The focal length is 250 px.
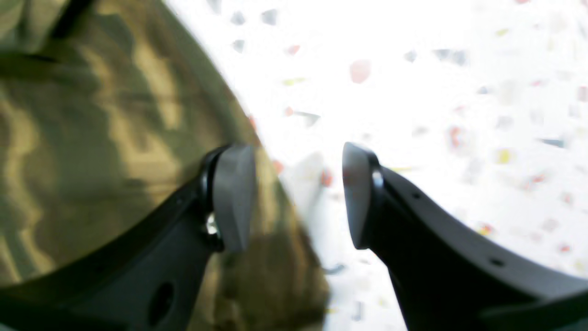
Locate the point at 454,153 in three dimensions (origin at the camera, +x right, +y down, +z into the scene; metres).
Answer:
(0.085, -0.006, 0.134)

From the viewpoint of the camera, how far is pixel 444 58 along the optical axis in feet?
0.40

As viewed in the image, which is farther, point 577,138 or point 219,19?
point 577,138

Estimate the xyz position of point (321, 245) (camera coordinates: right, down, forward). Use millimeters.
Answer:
(15, 42, 133)

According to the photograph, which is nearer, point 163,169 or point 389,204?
point 389,204

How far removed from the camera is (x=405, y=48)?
0.388ft

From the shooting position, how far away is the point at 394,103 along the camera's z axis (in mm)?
123

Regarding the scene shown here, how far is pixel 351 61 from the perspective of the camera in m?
0.12

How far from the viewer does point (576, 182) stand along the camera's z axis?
150 mm

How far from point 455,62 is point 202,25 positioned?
11.9cm

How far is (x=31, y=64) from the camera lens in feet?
0.31

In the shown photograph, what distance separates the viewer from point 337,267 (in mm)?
138

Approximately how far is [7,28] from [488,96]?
0.682ft

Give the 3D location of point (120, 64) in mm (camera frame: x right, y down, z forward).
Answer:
(-70, -41, 100)

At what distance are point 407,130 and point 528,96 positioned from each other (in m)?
0.07

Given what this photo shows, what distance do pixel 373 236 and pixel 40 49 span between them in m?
0.14

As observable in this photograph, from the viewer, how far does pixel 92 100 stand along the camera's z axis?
0.10m

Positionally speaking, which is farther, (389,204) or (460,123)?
(460,123)

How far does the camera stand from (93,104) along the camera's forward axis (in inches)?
3.99

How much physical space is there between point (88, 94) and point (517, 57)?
200 mm

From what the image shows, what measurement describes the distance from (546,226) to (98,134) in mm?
248
